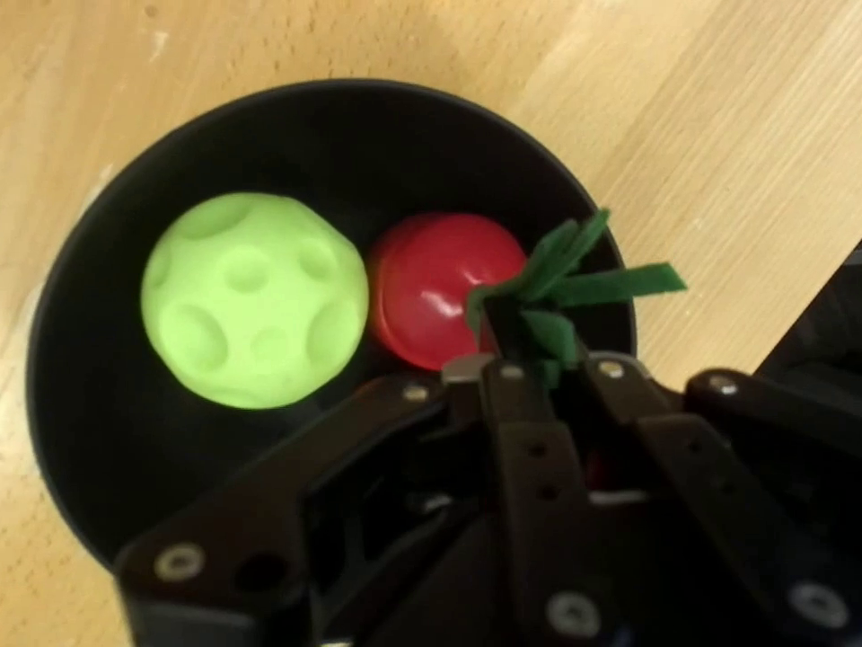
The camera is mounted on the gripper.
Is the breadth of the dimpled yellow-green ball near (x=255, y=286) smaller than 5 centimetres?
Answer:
No.
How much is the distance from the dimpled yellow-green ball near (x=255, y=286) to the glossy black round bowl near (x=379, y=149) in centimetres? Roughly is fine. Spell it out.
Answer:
Six centimetres.
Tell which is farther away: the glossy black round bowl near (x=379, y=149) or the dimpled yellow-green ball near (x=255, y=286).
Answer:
The glossy black round bowl.
